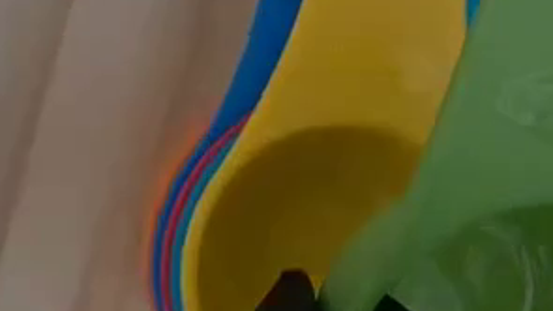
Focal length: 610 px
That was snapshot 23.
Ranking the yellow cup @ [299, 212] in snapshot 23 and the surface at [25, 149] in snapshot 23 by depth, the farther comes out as the surface at [25, 149] in snapshot 23.
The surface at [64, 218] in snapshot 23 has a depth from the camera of 6.8 in.
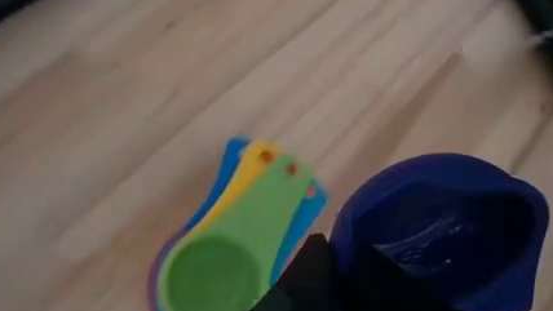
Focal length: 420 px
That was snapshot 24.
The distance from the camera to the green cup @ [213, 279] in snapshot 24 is 10.2 in.
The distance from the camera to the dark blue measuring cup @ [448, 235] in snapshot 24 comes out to 4.8 in.
